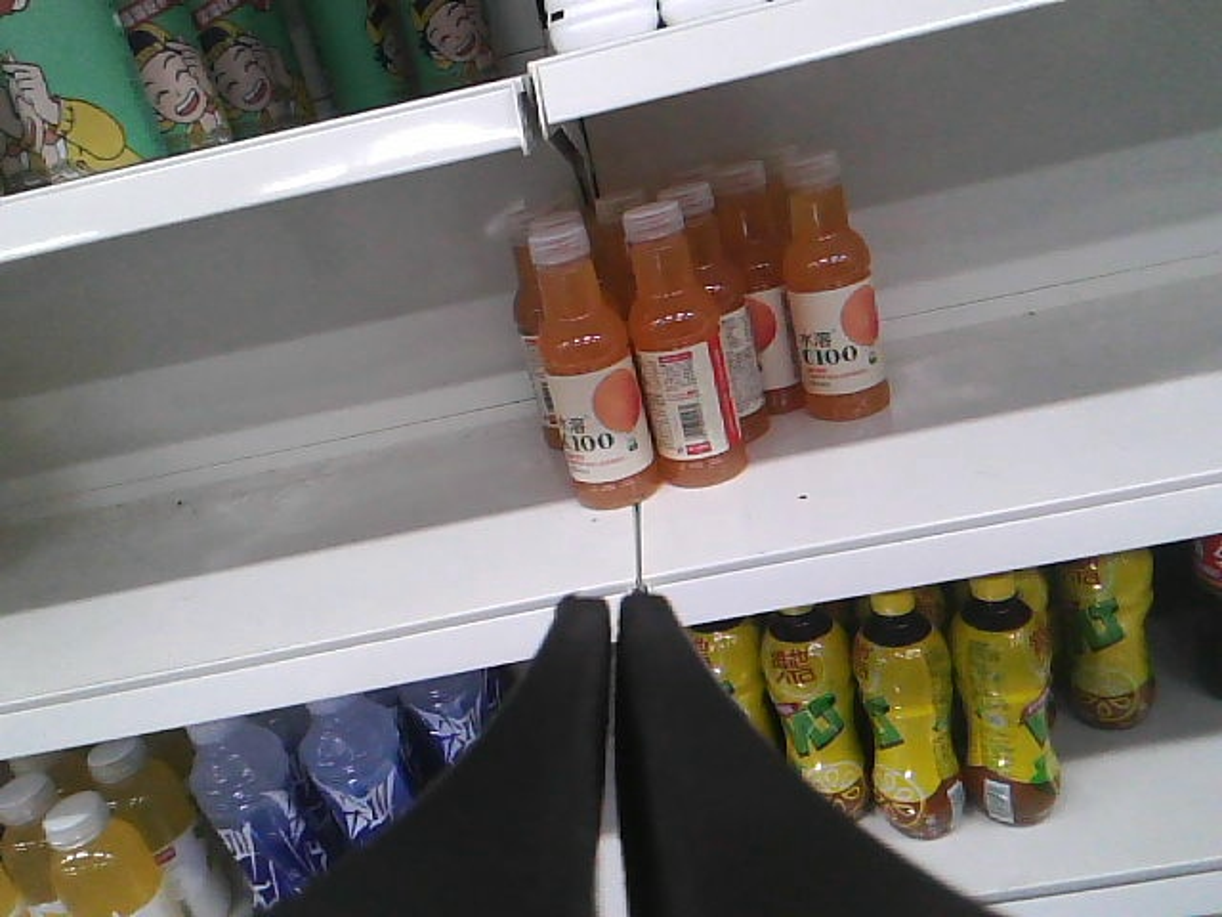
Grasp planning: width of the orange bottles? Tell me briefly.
roughly 59 millimetres
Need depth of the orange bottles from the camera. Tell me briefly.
636 millimetres or so.
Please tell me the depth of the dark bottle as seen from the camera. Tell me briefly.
Roughly 766 millimetres.
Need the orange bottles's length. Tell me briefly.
close to 199 millimetres
